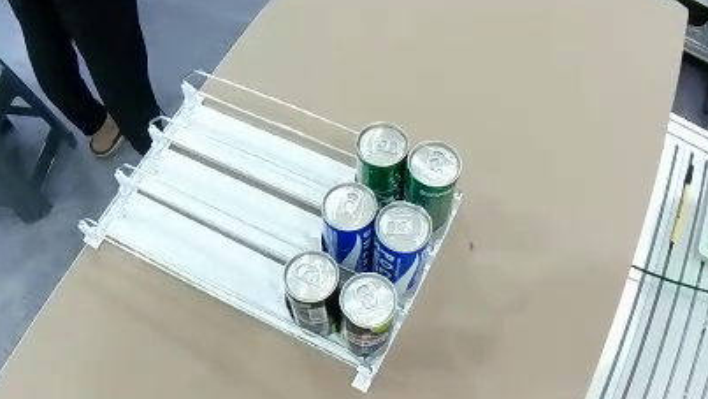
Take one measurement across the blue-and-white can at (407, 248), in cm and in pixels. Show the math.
Actual span ≈ 4.8 cm
Endpoints: (374, 246), (427, 250)
Apparent span = √((427 − 374)² + (250 − 246)²) = 53 px
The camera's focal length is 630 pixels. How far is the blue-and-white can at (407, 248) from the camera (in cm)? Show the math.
Depth = focal length × actual span / apparent span = 630 × 4.8 / 53 = 57.1 cm
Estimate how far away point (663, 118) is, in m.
0.744
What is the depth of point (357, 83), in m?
0.811
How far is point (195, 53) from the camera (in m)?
2.051
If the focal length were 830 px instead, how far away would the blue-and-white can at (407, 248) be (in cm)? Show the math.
Depth = focal length × actual span / apparent span = 830 × 4.8 / 53 = 75.2 cm
